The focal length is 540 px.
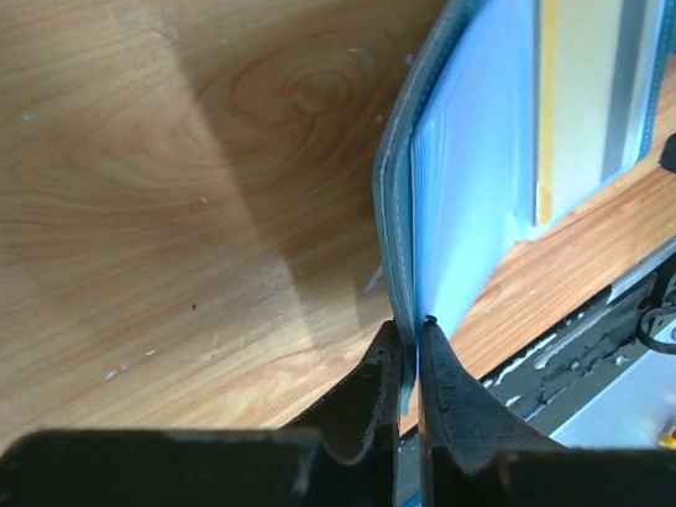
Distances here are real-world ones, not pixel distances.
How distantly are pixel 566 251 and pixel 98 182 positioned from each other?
0.629 feet

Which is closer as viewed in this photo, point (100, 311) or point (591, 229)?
point (100, 311)

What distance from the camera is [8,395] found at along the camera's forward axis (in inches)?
4.97

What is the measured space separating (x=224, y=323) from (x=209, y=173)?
1.73 inches

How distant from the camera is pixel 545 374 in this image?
29.6 centimetres

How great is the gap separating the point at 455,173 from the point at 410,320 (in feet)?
0.13

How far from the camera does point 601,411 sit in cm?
40.1

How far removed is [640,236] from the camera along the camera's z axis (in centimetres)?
26.8

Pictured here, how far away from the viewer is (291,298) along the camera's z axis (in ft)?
0.51

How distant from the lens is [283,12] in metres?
0.11

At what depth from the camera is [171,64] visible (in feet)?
0.35

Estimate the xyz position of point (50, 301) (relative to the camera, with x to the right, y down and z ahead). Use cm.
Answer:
(-5.9, 1.0, 12.0)

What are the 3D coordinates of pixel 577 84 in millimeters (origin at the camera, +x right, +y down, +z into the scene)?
(73, -52, 155)

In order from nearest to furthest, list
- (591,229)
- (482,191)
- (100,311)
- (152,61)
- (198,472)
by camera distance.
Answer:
(198,472), (152,61), (100,311), (482,191), (591,229)

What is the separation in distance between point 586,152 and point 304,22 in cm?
11.1

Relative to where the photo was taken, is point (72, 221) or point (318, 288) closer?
point (72, 221)

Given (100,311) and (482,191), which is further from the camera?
(482,191)

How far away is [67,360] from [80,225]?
34 millimetres

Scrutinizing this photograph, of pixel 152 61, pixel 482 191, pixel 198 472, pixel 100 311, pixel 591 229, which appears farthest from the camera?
pixel 591 229

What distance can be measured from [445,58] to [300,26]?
3.2cm

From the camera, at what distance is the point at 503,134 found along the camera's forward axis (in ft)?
0.48

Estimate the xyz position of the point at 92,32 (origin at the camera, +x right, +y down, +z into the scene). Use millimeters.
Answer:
(-41, -37, 98)

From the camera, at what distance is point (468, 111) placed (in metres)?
0.13
